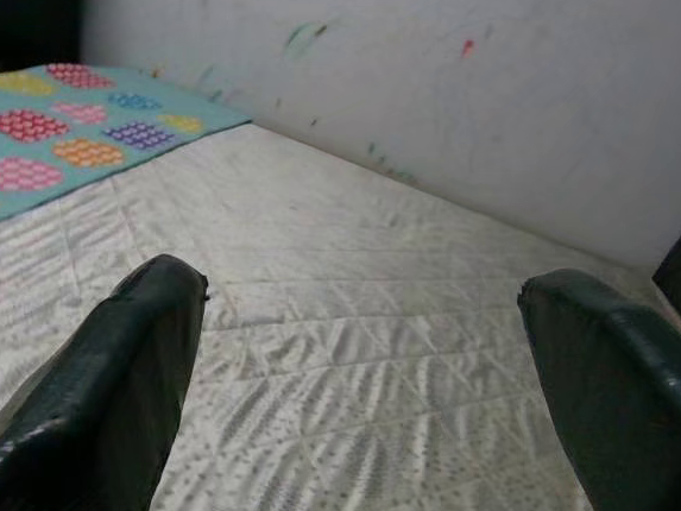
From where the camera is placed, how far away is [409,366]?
68.1 centimetres

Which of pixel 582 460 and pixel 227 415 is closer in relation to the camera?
pixel 582 460

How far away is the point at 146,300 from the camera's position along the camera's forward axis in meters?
0.08

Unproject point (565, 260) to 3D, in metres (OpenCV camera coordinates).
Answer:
(0.550, 0.013, 1.214)

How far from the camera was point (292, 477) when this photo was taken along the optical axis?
475mm

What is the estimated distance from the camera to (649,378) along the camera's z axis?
6.6 centimetres

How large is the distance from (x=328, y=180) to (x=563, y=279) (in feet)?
3.70

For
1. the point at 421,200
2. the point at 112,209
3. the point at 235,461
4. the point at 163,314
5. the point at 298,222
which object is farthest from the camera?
the point at 421,200

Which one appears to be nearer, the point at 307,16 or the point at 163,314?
the point at 163,314

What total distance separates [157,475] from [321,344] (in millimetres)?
591

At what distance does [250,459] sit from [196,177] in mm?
664

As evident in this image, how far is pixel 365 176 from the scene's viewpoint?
51.51 inches

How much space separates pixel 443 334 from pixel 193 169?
615 millimetres

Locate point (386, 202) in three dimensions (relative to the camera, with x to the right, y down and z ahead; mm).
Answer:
(111, -128, 1193)

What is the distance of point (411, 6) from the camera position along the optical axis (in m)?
1.22

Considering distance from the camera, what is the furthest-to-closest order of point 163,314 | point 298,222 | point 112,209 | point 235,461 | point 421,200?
point 421,200
point 298,222
point 112,209
point 235,461
point 163,314

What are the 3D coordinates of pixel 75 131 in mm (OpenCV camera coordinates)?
(-550, -257, 1000)

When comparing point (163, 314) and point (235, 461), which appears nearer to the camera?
point (163, 314)

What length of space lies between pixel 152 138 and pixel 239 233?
400 mm

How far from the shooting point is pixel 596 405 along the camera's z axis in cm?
7.8

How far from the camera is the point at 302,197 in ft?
3.49

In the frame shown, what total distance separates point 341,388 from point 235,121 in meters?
0.95

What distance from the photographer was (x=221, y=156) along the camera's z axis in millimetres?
1127
